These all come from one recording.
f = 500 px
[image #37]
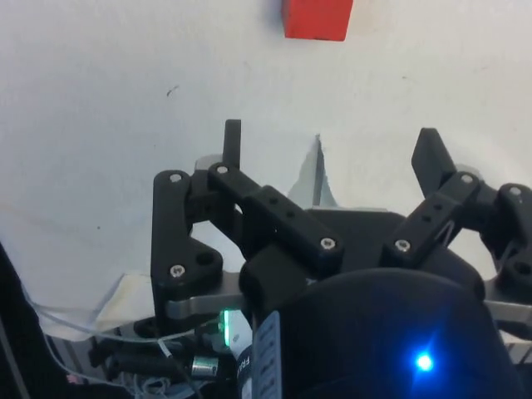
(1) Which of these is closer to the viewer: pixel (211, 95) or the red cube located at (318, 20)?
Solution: The red cube located at (318, 20).
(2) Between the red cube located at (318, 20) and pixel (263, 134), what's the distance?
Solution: 15 centimeters.
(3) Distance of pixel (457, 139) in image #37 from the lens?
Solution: 55 centimeters.
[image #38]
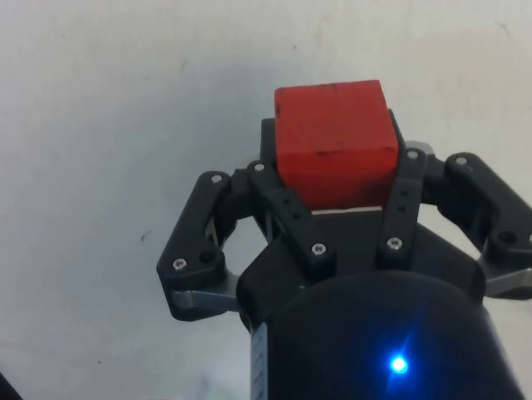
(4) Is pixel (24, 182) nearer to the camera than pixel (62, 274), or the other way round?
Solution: Pixel (24, 182).
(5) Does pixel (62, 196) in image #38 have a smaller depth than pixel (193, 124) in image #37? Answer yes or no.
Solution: Yes.
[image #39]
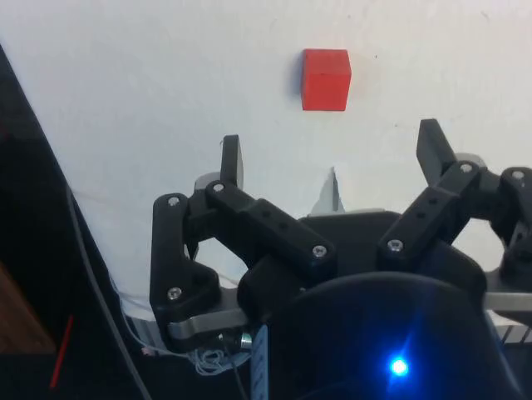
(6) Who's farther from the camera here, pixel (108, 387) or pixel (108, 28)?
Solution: Pixel (108, 387).
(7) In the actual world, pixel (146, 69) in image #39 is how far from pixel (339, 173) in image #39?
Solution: 29 centimeters.
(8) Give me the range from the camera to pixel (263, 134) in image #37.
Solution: 53 centimeters.
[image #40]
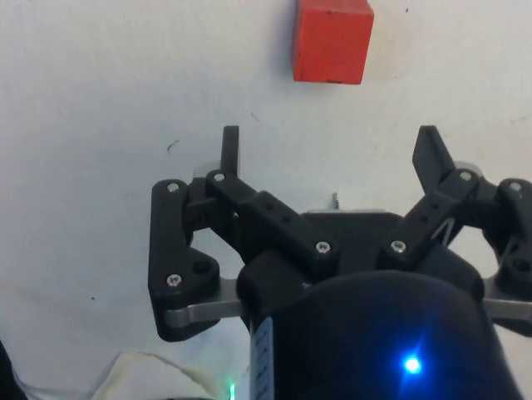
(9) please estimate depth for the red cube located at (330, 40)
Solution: 34 centimeters.
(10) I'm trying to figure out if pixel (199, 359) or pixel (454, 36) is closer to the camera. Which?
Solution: Pixel (454, 36).
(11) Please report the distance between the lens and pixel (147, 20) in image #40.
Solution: 38 centimeters.
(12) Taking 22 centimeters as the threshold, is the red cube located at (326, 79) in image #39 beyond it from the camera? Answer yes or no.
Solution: Yes.
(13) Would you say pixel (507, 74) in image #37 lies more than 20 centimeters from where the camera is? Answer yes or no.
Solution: Yes.
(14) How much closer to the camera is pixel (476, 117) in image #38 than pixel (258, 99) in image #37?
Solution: 10 centimeters.
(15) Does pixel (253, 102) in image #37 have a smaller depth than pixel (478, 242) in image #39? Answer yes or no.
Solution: Yes.
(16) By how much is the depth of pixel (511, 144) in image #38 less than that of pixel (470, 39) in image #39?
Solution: 14 centimeters.
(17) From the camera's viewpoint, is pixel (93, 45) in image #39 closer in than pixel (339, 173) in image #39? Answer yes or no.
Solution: Yes.
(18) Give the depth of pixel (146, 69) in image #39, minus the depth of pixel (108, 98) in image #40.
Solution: 17 centimeters.
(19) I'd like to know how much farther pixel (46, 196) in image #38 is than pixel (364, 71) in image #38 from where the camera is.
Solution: 6 centimeters.
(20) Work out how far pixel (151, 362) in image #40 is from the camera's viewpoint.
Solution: 60 centimeters.
